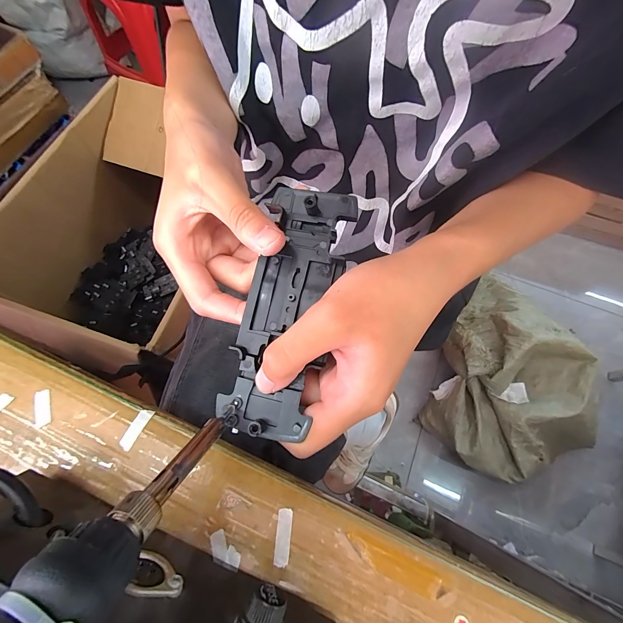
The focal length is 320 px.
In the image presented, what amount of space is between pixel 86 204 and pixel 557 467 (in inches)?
57.25

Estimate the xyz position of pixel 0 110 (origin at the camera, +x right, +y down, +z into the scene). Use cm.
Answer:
(-62.9, -40.7, 64.9)

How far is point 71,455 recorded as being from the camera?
0.475ft

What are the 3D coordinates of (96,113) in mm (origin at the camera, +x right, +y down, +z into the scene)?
(-522, -479, 776)

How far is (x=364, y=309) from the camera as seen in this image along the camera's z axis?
137 millimetres

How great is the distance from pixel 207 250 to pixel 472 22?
17.6 centimetres

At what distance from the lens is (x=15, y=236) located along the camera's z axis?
70.8cm

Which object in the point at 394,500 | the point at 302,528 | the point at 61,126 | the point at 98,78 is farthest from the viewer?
the point at 98,78

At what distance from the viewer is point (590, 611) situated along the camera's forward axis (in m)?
0.304

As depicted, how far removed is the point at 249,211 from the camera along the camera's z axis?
6.12 inches

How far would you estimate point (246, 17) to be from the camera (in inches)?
8.04

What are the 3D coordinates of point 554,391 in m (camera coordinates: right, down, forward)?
(0.582, 0.192, 0.769)

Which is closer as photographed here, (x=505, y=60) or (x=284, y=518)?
(x=284, y=518)

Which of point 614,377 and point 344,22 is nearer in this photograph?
point 344,22

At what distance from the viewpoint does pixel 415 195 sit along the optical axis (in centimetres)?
24.2

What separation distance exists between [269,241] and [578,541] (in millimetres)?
1167

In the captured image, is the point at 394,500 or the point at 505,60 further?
the point at 394,500

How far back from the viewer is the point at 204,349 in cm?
36.6

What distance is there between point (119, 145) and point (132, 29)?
22.13 inches

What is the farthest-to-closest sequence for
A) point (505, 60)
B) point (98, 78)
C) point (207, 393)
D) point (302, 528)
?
point (98, 78), point (207, 393), point (505, 60), point (302, 528)

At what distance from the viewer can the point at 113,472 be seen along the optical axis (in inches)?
5.60

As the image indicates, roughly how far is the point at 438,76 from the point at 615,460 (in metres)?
1.205

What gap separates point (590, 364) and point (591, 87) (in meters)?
0.820
